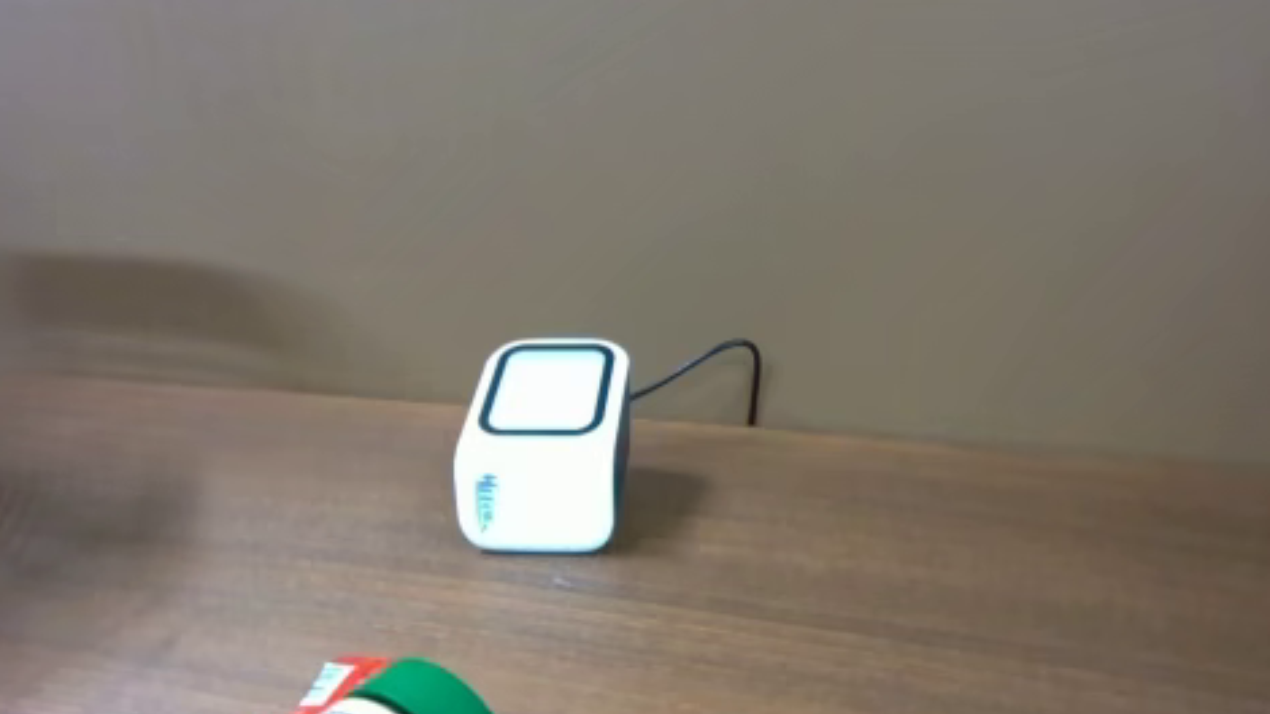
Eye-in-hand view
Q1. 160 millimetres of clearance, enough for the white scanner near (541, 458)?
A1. Yes

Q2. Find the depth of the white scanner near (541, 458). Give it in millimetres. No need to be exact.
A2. 476 millimetres

